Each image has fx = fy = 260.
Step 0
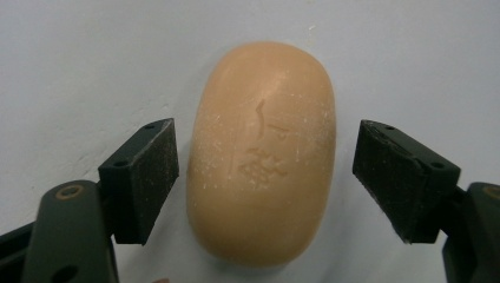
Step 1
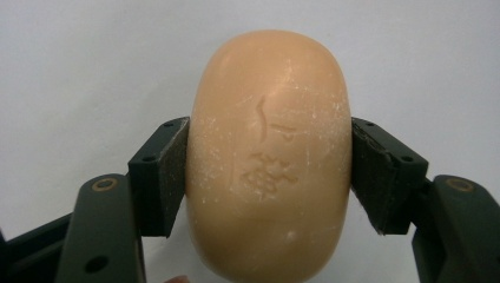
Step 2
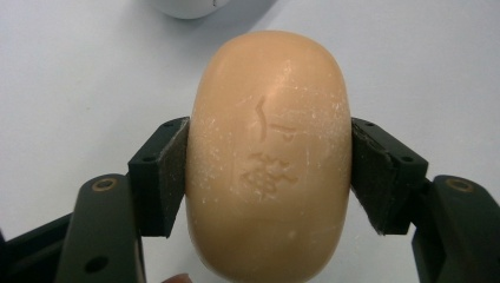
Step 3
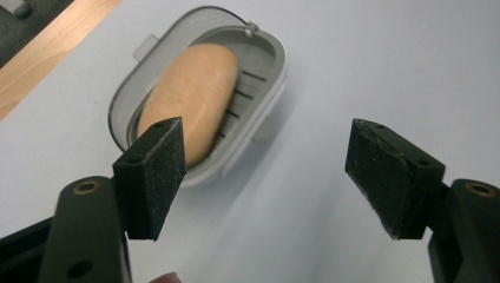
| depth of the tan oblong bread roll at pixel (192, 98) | 6.5 inches |
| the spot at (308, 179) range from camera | 8.0 inches |
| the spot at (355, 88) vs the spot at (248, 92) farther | The spot at (355, 88) |
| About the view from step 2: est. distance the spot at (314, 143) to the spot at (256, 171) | 0.8 inches |
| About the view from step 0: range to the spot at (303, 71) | 4.1 inches |
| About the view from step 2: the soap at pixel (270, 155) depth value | 3.0 inches |
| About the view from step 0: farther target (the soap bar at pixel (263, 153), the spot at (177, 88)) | The spot at (177, 88) |
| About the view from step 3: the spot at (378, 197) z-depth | 3.3 inches |
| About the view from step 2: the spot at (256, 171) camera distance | 3.0 inches |
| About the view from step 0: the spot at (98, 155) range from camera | 4.6 inches |
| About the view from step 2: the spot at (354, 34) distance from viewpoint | 8.0 inches |
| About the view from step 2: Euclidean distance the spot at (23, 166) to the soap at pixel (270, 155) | 7.4 inches |
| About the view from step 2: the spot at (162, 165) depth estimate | 2.9 inches |
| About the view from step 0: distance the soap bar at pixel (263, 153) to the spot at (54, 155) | 3.8 inches |
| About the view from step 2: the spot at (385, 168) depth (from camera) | 3.0 inches |
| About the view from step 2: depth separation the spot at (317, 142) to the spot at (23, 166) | 3.7 inches |
